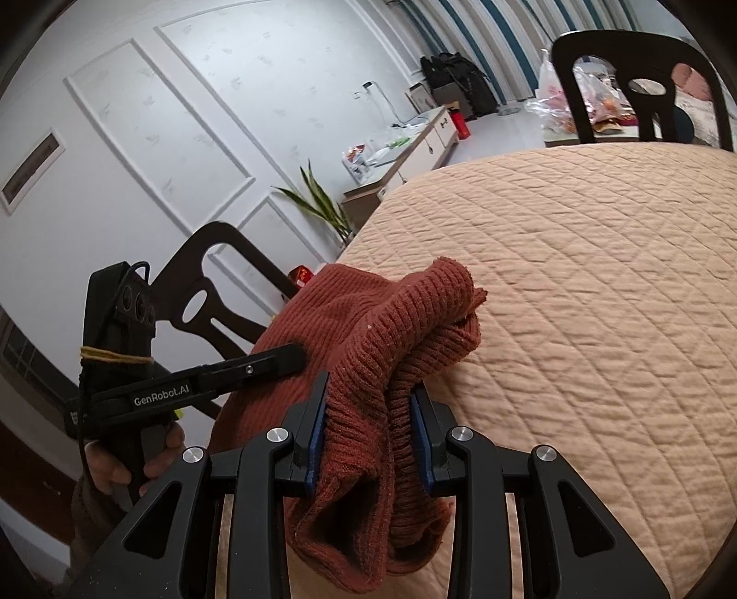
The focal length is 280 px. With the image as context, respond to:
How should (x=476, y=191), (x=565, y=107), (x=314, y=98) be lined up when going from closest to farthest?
1. (x=476, y=191)
2. (x=565, y=107)
3. (x=314, y=98)

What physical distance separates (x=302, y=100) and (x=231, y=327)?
168.2 cm

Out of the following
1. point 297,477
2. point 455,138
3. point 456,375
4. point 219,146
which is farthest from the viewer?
point 455,138

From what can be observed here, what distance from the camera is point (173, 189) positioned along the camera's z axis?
3.317 feet

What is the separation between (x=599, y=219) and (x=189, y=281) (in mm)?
709

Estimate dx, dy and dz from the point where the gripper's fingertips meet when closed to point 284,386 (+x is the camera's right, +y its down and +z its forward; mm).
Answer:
(-48, 7, 26)

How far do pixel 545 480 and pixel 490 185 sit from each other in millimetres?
358

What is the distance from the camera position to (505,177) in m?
0.317

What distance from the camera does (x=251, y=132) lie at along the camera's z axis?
1264 mm

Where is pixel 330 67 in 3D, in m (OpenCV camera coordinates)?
(-0.284, -1.906, 1.606)

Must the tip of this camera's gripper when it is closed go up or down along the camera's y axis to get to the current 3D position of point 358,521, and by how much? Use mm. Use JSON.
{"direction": "down", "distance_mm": 37}

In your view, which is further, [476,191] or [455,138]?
[455,138]

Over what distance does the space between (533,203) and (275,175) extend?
1.481m

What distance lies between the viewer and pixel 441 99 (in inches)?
104.86

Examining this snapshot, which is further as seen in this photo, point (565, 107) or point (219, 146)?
point (219, 146)

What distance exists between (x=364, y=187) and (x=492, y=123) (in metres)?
2.145

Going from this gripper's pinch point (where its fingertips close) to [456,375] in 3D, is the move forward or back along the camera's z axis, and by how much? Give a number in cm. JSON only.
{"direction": "forward", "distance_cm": 6.4}

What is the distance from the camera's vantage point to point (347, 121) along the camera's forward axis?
1.759 m

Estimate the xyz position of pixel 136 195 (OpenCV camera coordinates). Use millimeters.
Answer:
(-1027, -512, 875)

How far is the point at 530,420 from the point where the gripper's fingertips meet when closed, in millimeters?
103

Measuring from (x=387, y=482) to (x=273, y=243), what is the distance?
4.916 feet

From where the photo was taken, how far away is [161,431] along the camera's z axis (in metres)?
0.143

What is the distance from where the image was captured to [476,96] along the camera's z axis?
255.2cm

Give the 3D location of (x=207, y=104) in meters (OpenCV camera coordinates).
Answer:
(-0.846, -1.099, 1.039)

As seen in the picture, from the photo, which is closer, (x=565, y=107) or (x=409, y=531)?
(x=409, y=531)

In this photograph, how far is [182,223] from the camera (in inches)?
42.00

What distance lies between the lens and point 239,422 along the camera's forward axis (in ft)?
0.489
